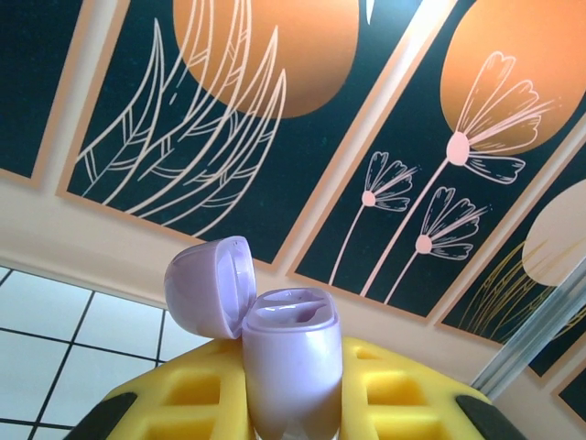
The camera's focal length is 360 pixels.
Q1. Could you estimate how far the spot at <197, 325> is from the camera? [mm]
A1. roughly 73 mm

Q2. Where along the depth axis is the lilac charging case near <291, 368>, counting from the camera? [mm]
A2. roughly 64 mm

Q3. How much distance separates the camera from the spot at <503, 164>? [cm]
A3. roughly 59.8 cm

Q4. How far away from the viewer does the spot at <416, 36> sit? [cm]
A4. roughly 47.8 cm

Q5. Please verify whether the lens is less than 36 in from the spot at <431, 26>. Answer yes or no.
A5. yes

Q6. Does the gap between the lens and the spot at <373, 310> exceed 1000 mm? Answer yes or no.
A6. no

